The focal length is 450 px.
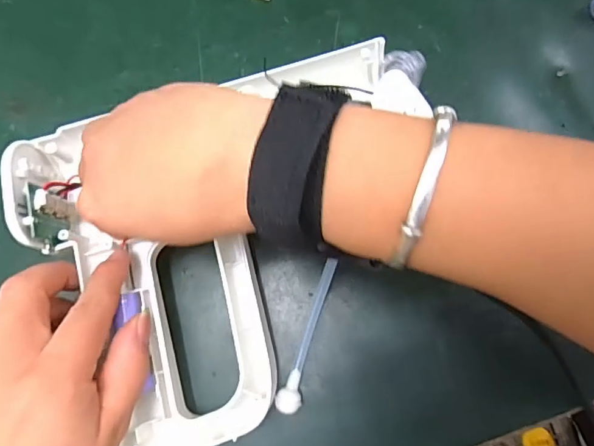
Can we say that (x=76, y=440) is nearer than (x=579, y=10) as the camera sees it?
Yes

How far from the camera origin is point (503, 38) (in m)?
0.278

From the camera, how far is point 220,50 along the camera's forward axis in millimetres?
296

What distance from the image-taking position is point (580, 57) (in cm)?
27.7

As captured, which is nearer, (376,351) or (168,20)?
(376,351)

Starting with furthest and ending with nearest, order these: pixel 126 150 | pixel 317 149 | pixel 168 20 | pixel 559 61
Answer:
1. pixel 168 20
2. pixel 559 61
3. pixel 126 150
4. pixel 317 149

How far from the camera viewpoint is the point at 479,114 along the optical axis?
0.273 m

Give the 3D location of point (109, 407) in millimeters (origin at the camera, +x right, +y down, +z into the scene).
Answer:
(-82, 82, 206)

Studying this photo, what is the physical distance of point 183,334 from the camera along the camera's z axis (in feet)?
0.856

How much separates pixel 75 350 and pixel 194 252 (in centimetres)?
8.8

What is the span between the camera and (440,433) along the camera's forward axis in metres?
0.237

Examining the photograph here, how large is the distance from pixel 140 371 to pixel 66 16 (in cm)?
23.8

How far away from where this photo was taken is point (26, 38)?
12.27 inches

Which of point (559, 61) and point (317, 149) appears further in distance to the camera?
point (559, 61)

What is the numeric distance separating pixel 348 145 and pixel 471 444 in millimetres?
183

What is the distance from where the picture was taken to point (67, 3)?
0.314 m

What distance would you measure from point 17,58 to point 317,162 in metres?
0.257

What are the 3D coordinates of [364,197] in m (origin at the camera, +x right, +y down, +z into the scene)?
(0.023, -0.009, 0.154)

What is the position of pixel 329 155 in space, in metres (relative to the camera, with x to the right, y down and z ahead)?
(0.012, -0.023, 0.156)

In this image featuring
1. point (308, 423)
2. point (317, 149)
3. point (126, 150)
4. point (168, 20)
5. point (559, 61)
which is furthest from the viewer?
point (168, 20)

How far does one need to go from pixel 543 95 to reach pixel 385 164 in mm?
179

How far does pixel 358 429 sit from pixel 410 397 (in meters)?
0.034

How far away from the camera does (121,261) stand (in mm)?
238
